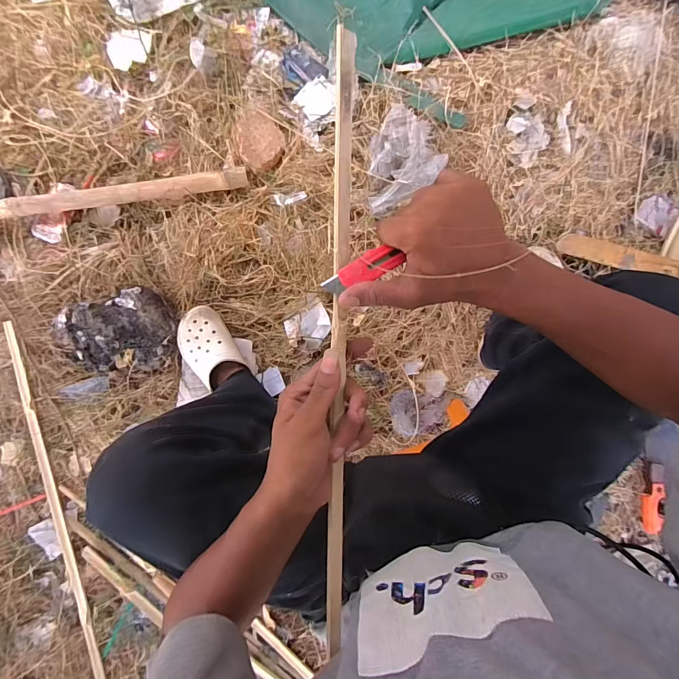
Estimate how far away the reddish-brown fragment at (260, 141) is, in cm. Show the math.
Endpoints: (257, 110), (257, 173)
True size ≈ 13.2 cm
Apparent size = 173 − 110 = 63 px
Focal length ≈ 380 px
Distance from the camera = focal length × true size ÷ apparent size = 380 × 13.2 ÷ 63 = 79.6 cm
